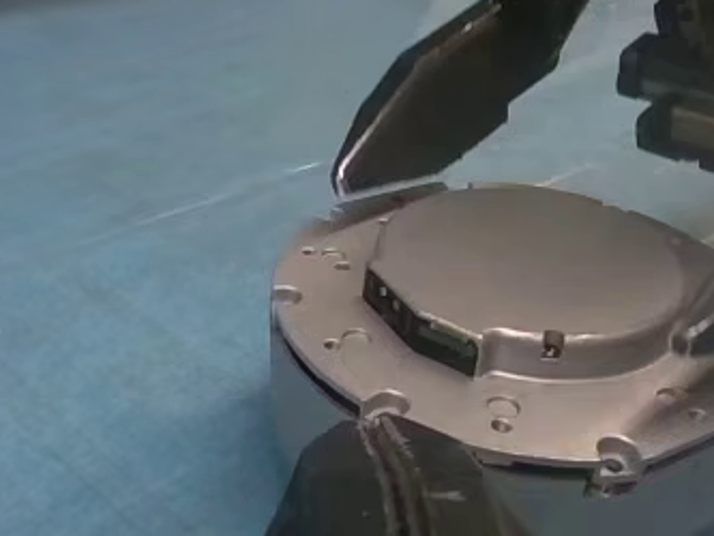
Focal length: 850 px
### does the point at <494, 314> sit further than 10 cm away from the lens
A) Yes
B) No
A)

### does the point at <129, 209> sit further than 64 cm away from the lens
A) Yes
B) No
B)

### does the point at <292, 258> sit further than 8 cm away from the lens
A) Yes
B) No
A)

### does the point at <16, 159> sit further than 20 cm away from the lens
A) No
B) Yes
B)

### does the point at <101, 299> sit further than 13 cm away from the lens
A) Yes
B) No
A)

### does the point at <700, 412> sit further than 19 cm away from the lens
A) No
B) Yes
A)

